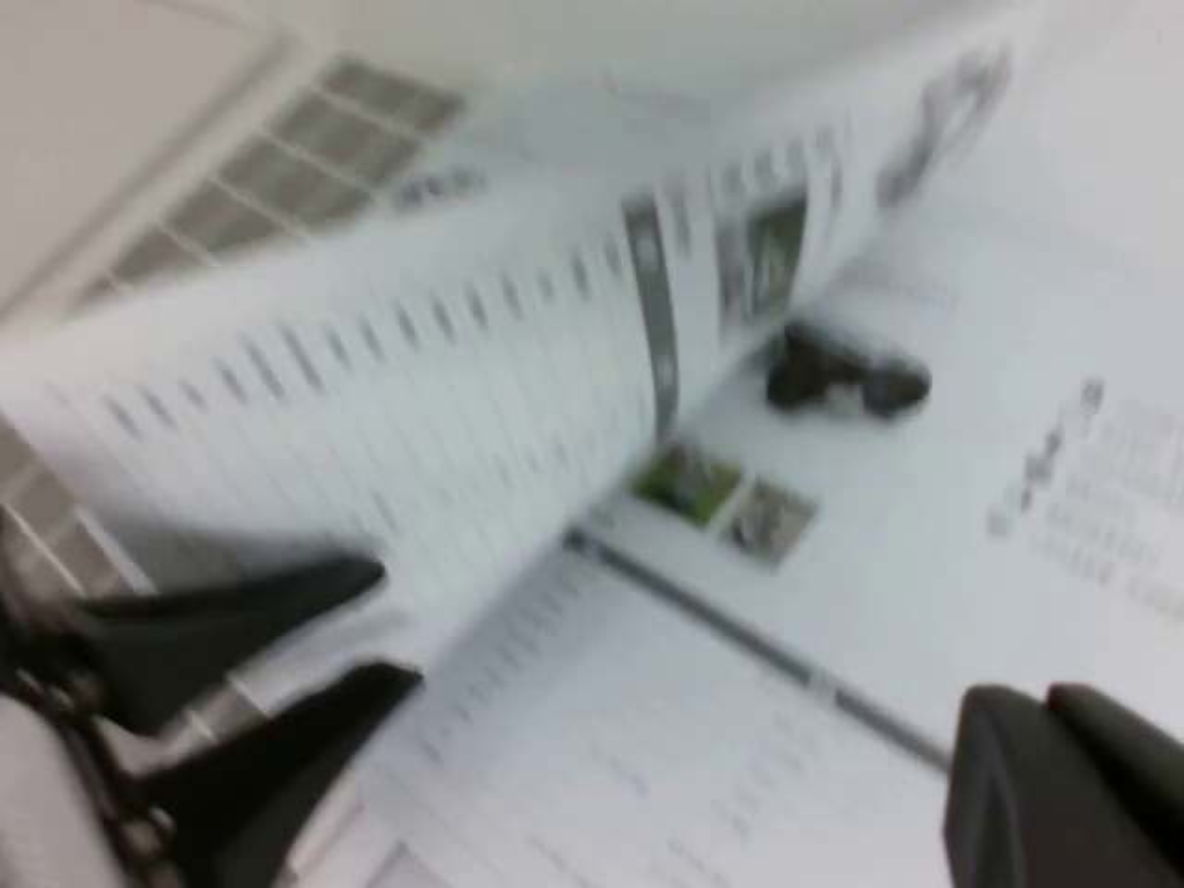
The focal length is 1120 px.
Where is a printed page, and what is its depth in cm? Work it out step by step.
Position in the image: (935, 550)
Endpoints: (852, 685), (1101, 261)
Apparent size = sqrt((1101 - 852)^2 + (685 - 261)^2) = 492 px
Actual size: about 16.9 cm
Depth = focal length * actual size / apparent size = 1120 * 16.9 / 492 = 38.5 cm
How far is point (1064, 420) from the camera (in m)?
0.371
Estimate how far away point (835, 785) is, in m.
0.328
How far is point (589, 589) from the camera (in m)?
0.394
